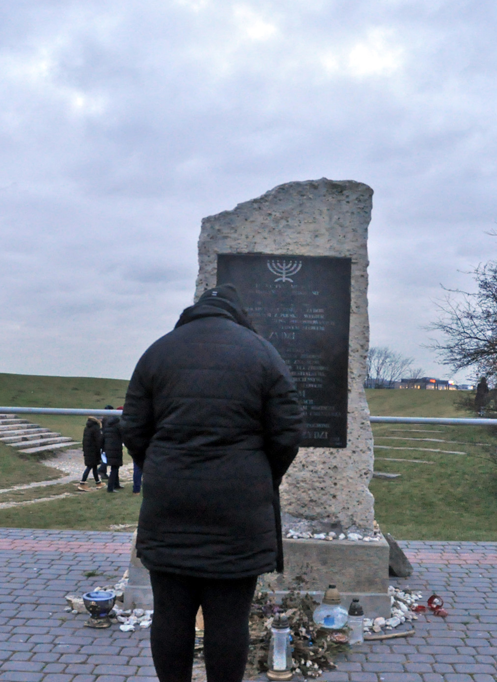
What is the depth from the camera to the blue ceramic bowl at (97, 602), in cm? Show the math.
Opposite edges: (82, 598), (115, 598)
Physical size across the line of sight ≈ 23.1 cm
Apparent size = 115 - 82 = 33 px
Focal length ≈ 660 px
Depth = focal length × physical size / apparent size = 660 × 23.1 / 33 = 462.0 cm
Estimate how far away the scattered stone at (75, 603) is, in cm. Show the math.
Opposite edges: (65, 597), (87, 612)
Physical size across the line of sight ≈ 20.4 cm
Apparent size = √((87 - 65)² + (612 - 597)²) = 27 px
Depth = focal length × physical size / apparent size = 660 × 20.4 / 27 = 498.7 cm
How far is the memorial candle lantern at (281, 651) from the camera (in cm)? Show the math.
Opposite edges: (279, 613), (279, 680)
Physical size across the line of sight ≈ 39.6 cm
Apparent size = 680 - 613 = 67 px
Depth = focal length × physical size / apparent size = 660 × 39.6 / 67 = 390.1 cm
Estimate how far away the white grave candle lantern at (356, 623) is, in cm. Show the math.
Opposite edges: (356, 597), (355, 643)
Physical size across the line of sight ≈ 30.9 cm
Apparent size = √((356 - 355)² + (643 - 597)²) = 46 px
Depth = focal length × physical size / apparent size = 660 × 30.9 / 46 = 443.3 cm
